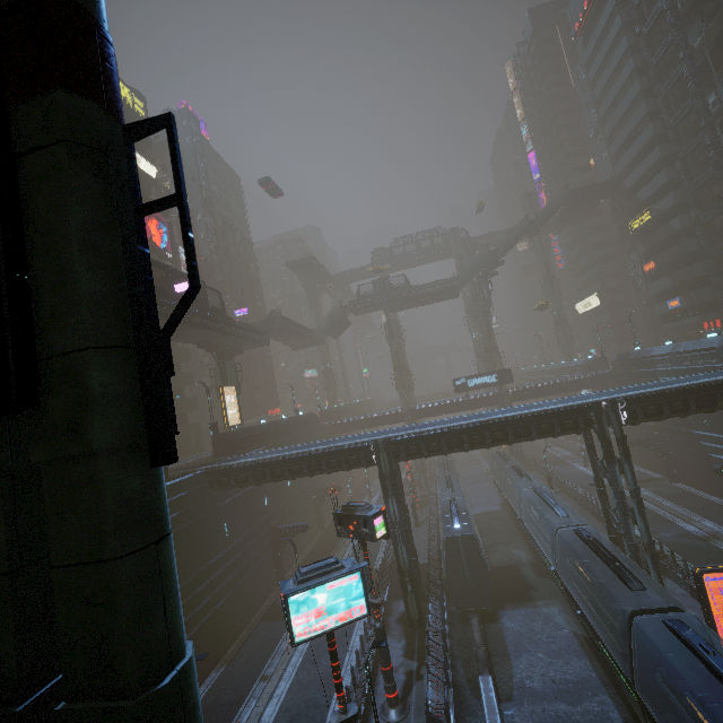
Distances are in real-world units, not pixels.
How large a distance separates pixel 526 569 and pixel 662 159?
49313 millimetres

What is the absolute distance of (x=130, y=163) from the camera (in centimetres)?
368

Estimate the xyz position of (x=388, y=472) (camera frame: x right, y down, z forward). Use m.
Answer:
(1.73, 7.24, 23.53)

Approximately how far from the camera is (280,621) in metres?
26.2

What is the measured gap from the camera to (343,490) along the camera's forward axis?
190 feet

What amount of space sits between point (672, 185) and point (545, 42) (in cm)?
5150

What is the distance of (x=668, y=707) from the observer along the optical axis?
13.2 metres

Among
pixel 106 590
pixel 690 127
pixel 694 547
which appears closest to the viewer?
pixel 106 590

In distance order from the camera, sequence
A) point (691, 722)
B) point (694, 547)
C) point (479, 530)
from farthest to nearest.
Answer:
1. point (479, 530)
2. point (694, 547)
3. point (691, 722)

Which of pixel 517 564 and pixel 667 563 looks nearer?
pixel 667 563

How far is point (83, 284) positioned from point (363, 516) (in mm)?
16309

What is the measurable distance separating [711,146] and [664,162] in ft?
20.0

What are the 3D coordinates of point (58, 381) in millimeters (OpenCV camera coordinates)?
(-2715, 177, 3236)

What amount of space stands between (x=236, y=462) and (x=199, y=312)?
12853 millimetres

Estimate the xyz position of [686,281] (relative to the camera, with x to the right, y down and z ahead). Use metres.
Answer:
(39.50, -9.69, 43.97)

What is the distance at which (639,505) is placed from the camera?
20.8 m

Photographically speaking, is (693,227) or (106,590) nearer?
(106,590)

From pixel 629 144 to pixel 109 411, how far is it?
219ft

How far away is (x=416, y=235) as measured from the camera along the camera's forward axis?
7844cm

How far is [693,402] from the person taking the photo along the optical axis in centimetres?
2017

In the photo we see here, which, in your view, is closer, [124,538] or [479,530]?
[124,538]

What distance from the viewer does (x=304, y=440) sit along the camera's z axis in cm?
4541

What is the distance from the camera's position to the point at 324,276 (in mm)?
75500
